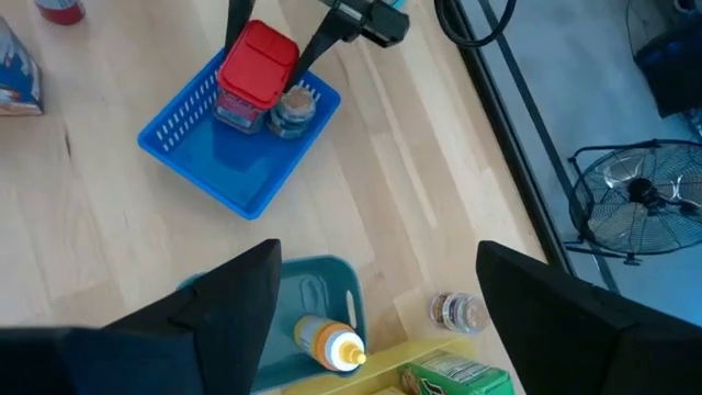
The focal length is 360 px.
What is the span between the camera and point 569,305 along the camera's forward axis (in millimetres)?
68

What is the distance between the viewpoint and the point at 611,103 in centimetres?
203.4

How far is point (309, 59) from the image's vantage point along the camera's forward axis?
291 mm

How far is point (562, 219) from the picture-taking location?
5.520ft

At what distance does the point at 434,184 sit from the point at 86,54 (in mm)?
388

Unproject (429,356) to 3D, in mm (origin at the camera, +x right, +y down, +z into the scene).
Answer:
(79, 157, 352)

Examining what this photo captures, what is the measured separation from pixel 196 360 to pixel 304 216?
1.036ft

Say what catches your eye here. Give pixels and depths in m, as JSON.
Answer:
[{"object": "orange-capped bottle", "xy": [330, 346], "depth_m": 0.263}, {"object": "small round jar", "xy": [293, 110], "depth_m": 0.331}, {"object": "teal bin", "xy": [313, 288], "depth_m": 0.358}]

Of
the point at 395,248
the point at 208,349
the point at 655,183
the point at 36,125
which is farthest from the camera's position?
the point at 655,183

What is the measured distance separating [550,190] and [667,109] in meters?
1.223

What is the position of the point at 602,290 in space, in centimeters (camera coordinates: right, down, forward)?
(5.2, 1.9, 7.3)

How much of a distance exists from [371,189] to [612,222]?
4.847ft

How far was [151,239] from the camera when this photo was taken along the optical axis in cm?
31.7

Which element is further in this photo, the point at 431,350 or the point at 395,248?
the point at 395,248

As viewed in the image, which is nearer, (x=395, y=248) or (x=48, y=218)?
(x=48, y=218)

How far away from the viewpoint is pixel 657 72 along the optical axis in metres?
2.168

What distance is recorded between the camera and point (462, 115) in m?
0.484

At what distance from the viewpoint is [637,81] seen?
217.8 centimetres
